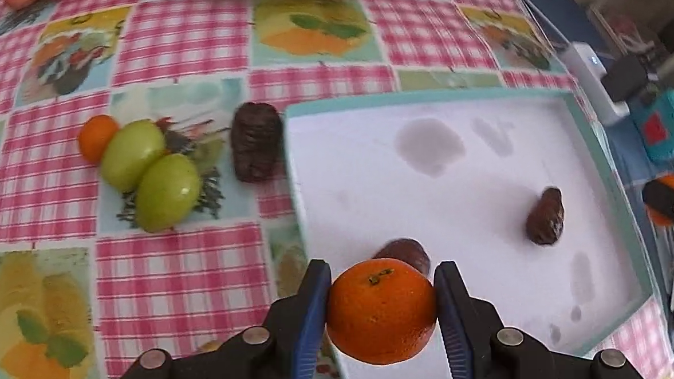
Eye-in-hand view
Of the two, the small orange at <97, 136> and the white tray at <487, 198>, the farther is the white tray.
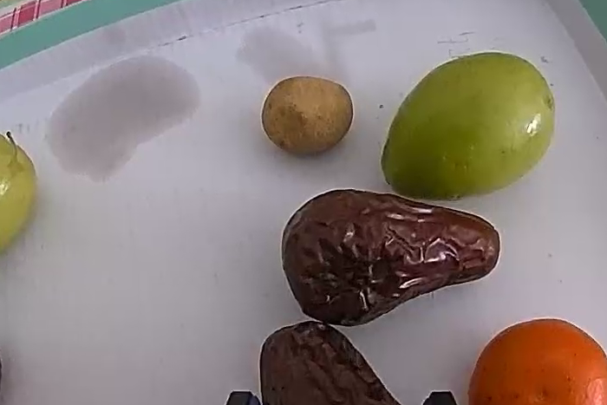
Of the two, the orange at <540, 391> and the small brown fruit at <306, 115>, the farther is the small brown fruit.
